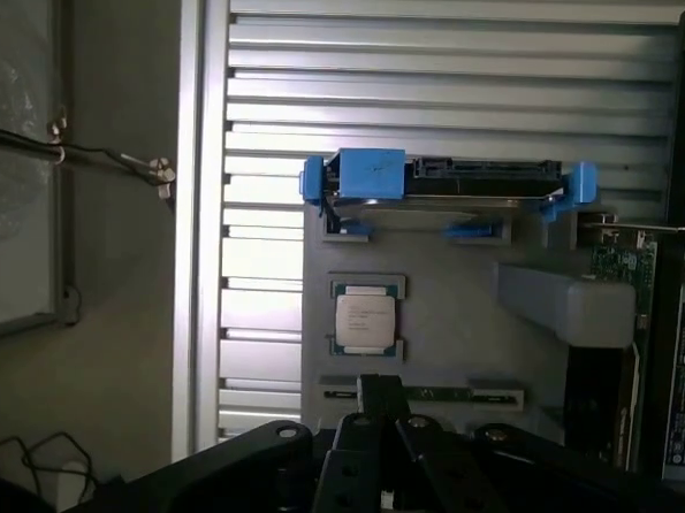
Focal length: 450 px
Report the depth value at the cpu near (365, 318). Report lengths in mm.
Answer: I'd say 325 millimetres.
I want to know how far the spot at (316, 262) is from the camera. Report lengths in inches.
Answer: 13.3 inches, roughly.
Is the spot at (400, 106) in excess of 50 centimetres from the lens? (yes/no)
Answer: no
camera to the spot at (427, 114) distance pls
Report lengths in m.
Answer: The spot at (427, 114) sits about 0.339 metres away.
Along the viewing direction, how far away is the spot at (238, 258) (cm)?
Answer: The spot at (238, 258) sits about 34.8 centimetres away.
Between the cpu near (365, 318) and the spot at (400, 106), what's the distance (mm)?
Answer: It's about 159 millimetres.
